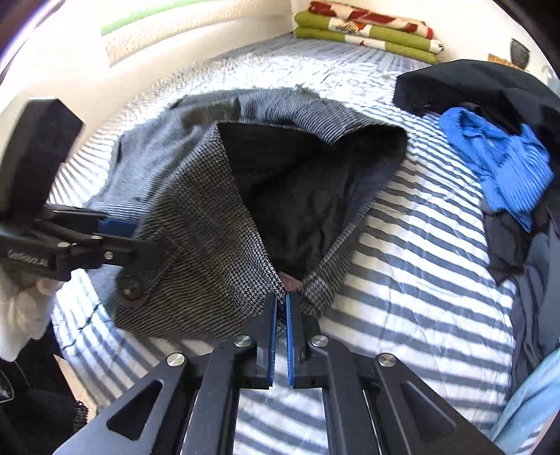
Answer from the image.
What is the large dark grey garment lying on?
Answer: It is lying on a striped bedspread.
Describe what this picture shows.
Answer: A black gripper reaches toward a dark grey garment on a bed with a striped cover, with more clothes piled on the right, folded fabric at the back and another robotic gripper on the left.
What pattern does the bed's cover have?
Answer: It has blue and white stripes.
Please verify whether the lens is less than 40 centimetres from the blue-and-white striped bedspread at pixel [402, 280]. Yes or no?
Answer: yes
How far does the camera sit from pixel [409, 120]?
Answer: About 29.0 centimetres from the camera.
